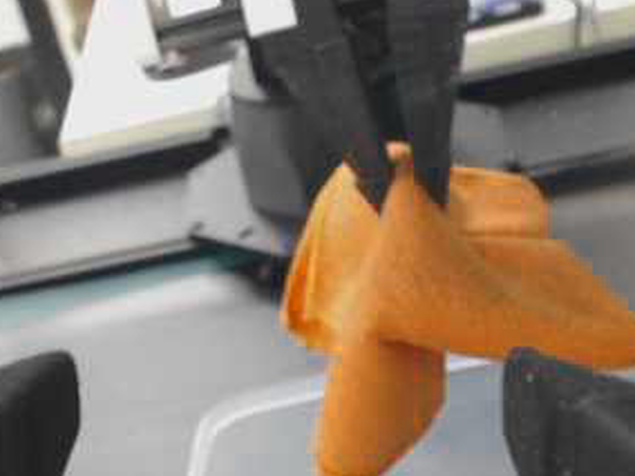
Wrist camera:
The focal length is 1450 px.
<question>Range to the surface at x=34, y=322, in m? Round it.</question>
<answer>0.80 m.</answer>
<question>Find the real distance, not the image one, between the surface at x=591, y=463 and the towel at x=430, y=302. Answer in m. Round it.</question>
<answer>0.27 m.</answer>
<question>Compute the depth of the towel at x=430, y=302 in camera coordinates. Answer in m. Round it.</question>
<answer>0.39 m.</answer>
